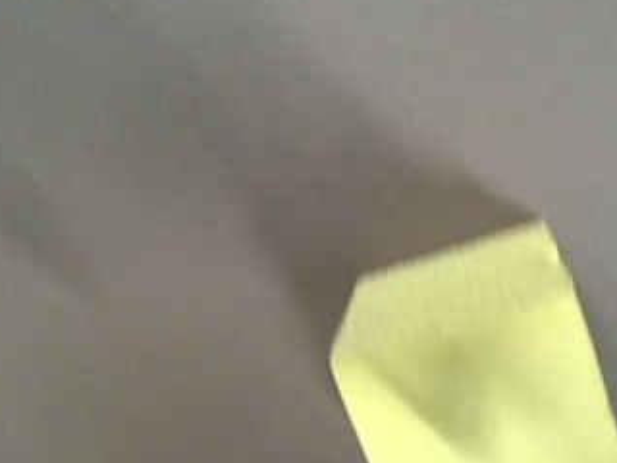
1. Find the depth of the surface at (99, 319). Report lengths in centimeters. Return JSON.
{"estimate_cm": 25.1}
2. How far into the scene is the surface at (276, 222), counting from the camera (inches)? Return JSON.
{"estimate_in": 9.1}
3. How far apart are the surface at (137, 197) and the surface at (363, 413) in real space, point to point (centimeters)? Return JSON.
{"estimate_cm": 10.5}
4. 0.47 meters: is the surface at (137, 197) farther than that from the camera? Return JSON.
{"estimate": false}
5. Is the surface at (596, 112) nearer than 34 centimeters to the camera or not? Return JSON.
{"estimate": true}
